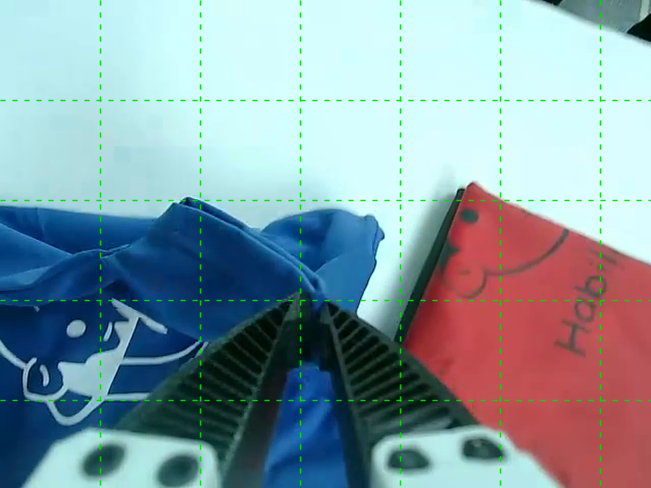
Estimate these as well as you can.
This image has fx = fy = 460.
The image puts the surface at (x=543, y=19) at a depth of 31.3 centimeters.
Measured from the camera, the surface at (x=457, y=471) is 7.0 centimeters away.
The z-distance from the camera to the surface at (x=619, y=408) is 24.2 centimeters.
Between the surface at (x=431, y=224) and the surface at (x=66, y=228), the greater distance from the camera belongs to the surface at (x=431, y=224).
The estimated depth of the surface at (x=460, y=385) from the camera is 23.2 centimeters.
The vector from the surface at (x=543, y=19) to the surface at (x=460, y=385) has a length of 25.1 centimeters.
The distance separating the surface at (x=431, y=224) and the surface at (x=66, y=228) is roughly 20.7 centimeters.
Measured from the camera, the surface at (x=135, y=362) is 23.3 centimeters away.
